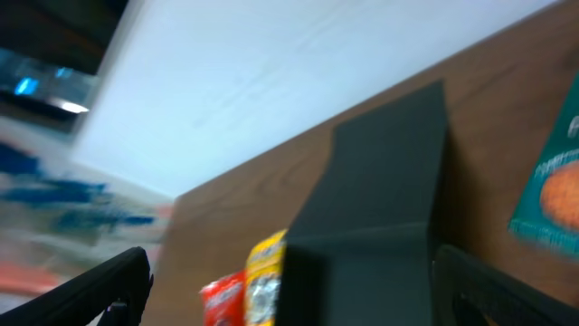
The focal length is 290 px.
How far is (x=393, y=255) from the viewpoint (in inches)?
13.60

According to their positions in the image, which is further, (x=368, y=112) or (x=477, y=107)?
(x=368, y=112)

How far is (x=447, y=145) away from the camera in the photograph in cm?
35.9

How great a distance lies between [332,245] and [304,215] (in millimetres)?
58

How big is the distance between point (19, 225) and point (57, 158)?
25.1 centimetres

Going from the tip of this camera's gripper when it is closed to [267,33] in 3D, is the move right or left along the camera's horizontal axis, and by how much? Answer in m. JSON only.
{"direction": "left", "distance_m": 0.030}

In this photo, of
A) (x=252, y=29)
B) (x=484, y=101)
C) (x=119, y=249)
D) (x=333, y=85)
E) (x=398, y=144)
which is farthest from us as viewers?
(x=119, y=249)

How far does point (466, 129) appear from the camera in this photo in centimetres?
34.9

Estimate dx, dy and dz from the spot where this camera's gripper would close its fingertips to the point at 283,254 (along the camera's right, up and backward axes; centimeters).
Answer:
(-0.4, -8.8, -29.1)

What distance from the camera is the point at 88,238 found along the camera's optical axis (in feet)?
3.49

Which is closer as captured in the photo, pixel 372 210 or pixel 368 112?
pixel 372 210

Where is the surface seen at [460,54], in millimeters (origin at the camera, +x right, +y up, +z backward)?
(237, 146, -399)

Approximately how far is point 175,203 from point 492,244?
96.7 centimetres

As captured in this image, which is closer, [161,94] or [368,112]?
[368,112]

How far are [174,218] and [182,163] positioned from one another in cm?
21.9

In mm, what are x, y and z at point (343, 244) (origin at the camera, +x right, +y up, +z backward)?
(67, -98, -348)

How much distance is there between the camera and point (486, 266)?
2.97 inches

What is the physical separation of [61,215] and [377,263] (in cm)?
113.3

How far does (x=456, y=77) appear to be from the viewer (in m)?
0.39

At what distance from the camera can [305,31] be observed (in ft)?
1.46

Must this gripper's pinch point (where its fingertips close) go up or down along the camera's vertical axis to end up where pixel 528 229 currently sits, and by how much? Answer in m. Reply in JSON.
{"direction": "down", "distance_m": 0.020}

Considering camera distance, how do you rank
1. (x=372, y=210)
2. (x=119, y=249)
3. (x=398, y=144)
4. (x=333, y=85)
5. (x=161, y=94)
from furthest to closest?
1. (x=119, y=249)
2. (x=161, y=94)
3. (x=333, y=85)
4. (x=398, y=144)
5. (x=372, y=210)

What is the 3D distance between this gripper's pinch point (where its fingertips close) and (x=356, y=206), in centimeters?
26.7

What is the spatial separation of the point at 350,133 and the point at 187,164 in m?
0.57

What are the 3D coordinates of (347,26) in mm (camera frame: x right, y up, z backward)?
(88, 195, -423)

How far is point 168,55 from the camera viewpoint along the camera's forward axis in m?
0.55

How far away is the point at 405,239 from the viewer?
0.27 meters
